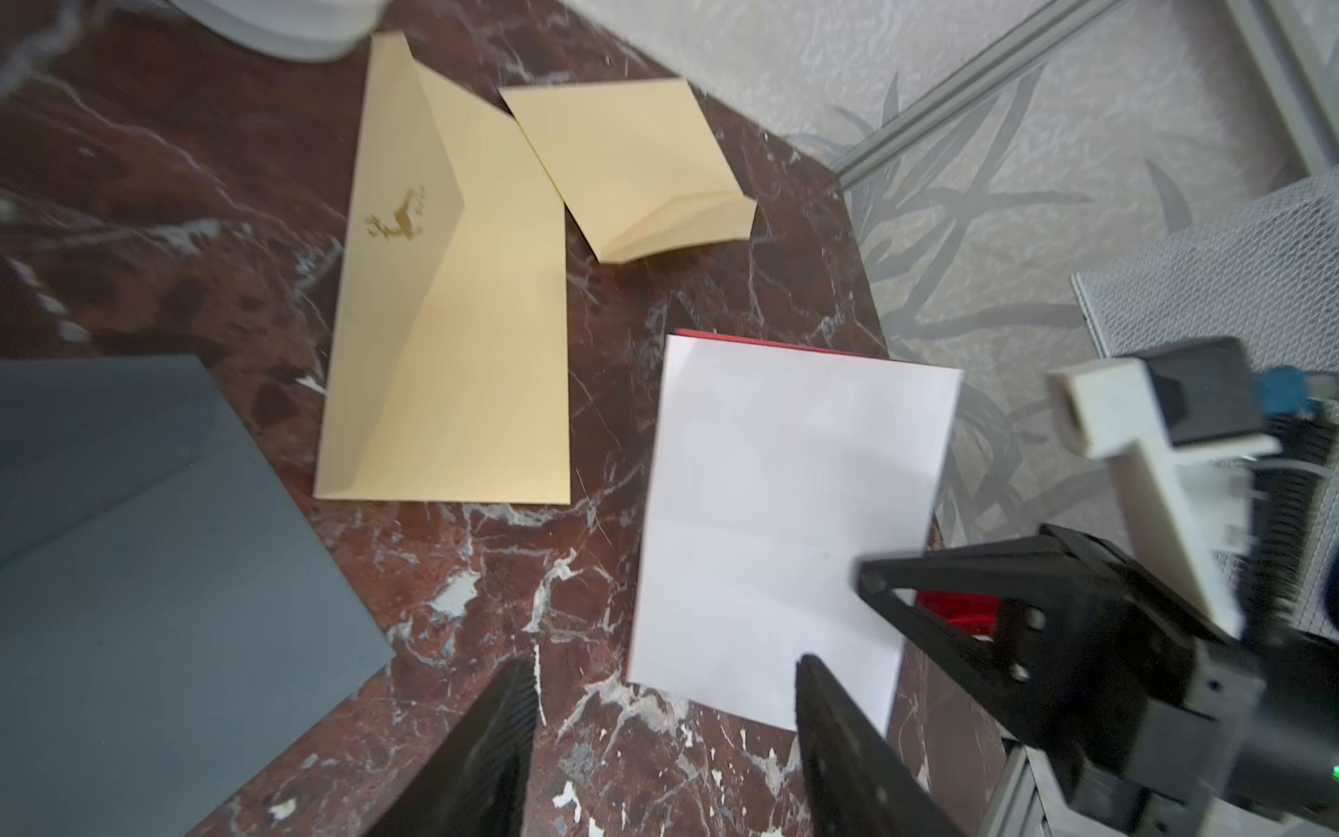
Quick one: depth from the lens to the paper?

Roughly 0.217 meters.

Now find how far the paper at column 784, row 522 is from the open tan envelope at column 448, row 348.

Roughly 0.177 meters.

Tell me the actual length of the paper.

Roughly 0.167 meters.

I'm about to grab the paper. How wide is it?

Roughly 0.113 meters.

